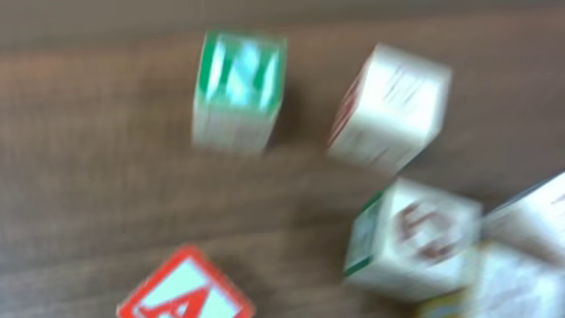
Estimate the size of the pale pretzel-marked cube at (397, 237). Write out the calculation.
Actual size ≈ 4.0 cm
Opposite edges: (355, 224), (469, 260)
Size in the image = sqrt((469 - 355)^2 + (260 - 224)^2) = 120 px
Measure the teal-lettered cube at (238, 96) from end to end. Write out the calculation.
Actual size ≈ 4.5 cm
Opposite edges: (232, 149), (245, 36)
Size in the image = sqrt((245 - 232)^2 + (149 - 36)^2) = 114 px
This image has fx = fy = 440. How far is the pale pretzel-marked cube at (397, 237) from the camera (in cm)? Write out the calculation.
Depth = focal length * actual size / size in the image = 440 * 4.0 / 120 = 14.7 cm
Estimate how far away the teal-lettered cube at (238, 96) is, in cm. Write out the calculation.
Depth = focal length * actual size / size in the image = 440 * 4.5 / 114 = 17.4 cm
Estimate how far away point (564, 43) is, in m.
0.233
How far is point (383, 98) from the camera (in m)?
0.165
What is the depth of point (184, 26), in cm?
20.1
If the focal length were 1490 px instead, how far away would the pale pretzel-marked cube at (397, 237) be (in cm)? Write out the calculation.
Depth = focal length * actual size / size in the image = 1490 * 4.0 / 120 = 49.7 cm
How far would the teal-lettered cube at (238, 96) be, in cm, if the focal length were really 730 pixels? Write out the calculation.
Depth = focal length * actual size / size in the image = 730 * 4.5 / 114 = 28.8 cm
